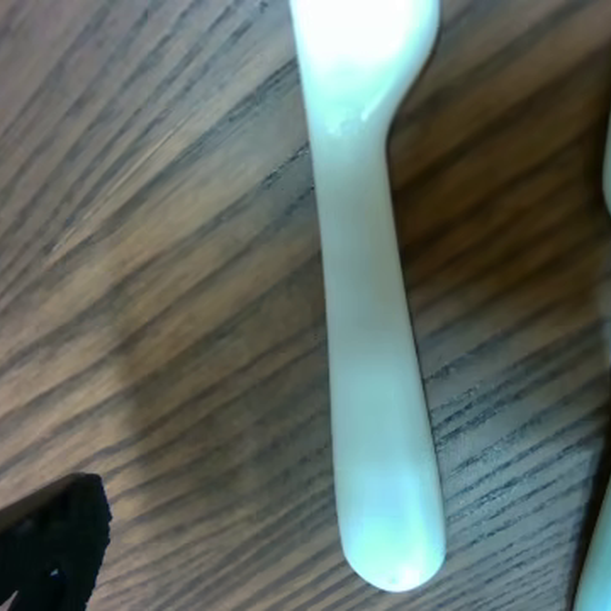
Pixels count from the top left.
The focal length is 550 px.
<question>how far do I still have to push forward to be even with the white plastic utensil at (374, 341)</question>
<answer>2.0 cm</answer>
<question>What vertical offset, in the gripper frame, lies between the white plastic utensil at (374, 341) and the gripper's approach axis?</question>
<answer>2.1 cm up</answer>
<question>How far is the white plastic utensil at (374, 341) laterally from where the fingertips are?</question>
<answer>0.3 cm to the right</answer>
